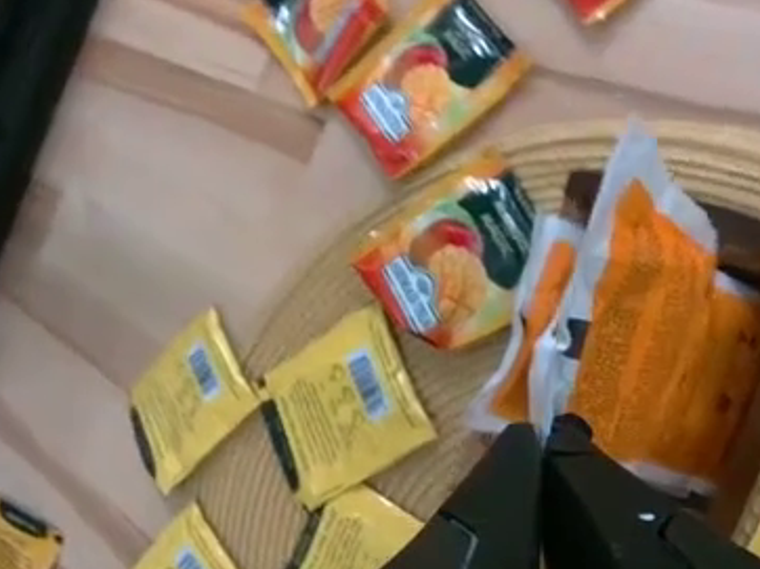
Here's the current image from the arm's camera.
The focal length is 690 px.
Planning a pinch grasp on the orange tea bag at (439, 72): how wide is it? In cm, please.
Looks like 7.1 centimetres.
